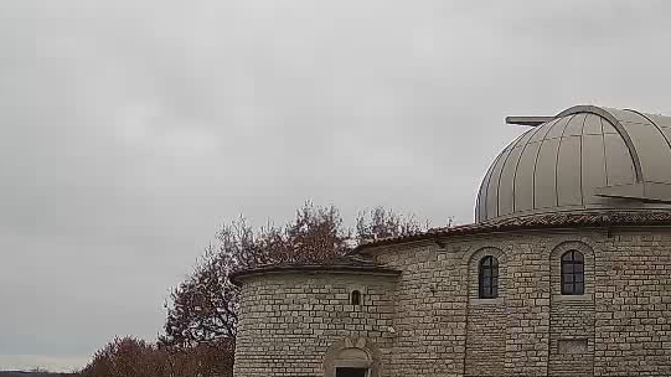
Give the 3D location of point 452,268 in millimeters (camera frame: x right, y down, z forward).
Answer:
(3069, 2202, 26083)

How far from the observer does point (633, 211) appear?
25925mm

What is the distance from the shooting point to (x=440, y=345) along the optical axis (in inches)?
1015

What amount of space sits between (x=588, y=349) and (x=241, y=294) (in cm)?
982

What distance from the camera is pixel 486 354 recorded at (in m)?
25.2

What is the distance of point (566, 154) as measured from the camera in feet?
89.2

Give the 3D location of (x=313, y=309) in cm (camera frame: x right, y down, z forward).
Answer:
(-66, 347, 2681)

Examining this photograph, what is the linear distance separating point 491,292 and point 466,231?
175cm

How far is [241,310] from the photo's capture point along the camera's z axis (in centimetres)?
2812

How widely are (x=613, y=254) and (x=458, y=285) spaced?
3.88 m

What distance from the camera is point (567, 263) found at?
82.5 feet

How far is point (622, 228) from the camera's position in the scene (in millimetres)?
24655

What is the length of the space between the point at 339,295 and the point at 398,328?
1895 millimetres

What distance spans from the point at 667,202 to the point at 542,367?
5407 millimetres

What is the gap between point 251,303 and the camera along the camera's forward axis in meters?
27.4

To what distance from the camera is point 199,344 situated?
47.0 meters

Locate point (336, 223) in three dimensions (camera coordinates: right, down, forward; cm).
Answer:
(-2, 186, 4876)
